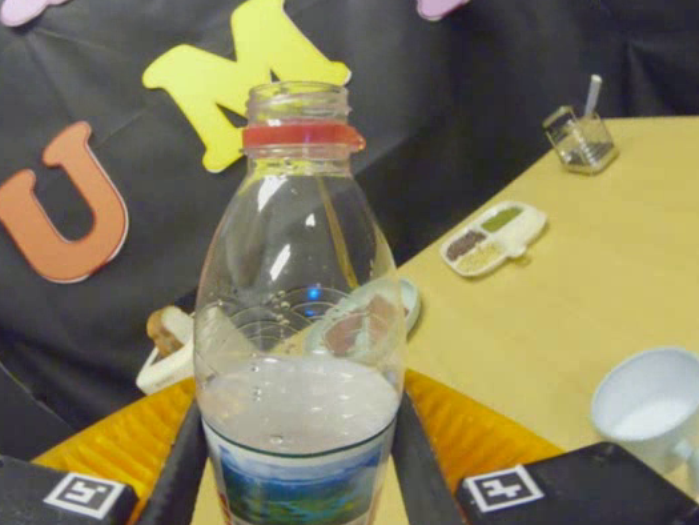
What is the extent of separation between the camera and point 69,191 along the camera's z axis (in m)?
0.751

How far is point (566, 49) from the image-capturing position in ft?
2.760

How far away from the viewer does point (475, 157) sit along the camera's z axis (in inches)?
33.89

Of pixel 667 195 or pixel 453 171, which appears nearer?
pixel 667 195

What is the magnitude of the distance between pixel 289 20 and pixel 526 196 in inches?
24.02

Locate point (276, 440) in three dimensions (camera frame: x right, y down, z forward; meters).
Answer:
(-0.016, 0.049, 0.096)

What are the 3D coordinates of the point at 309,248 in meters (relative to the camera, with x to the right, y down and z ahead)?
(-0.009, -0.003, 0.097)

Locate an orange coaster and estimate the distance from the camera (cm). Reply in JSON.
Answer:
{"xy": [479, 439], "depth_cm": 9.9}

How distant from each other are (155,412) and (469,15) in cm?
100.7

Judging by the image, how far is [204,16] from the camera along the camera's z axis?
72.0 cm

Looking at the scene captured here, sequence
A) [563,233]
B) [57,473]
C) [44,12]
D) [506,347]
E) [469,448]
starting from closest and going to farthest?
[57,473] → [469,448] → [506,347] → [563,233] → [44,12]

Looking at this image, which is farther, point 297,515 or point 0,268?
point 0,268

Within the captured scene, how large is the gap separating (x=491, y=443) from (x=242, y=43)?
2.893 feet

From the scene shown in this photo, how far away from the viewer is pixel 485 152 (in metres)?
0.862

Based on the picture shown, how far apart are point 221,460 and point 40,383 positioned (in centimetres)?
104.6

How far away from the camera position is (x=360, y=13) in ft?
2.488

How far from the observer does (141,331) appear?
0.831 meters

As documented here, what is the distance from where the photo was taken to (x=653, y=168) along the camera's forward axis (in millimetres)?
531
